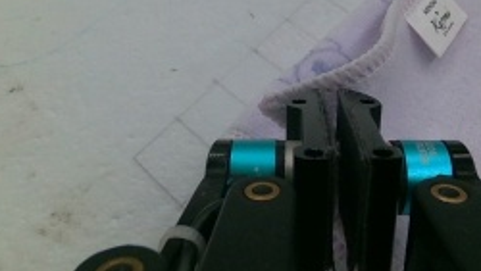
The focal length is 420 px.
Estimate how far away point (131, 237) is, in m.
0.124
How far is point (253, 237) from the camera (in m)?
0.060
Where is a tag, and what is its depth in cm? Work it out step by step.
Pixel: (437, 22)
Edges: (417, 0), (455, 38)
Size in the image = √((455 − 417)² + (38 − 0)²) = 54 px
Actual size ≈ 2.2 cm
Distance from the camera = focal length × actual size / size in the image = 420 × 2.2 / 54 = 17.1 cm
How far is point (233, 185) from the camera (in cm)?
7.4
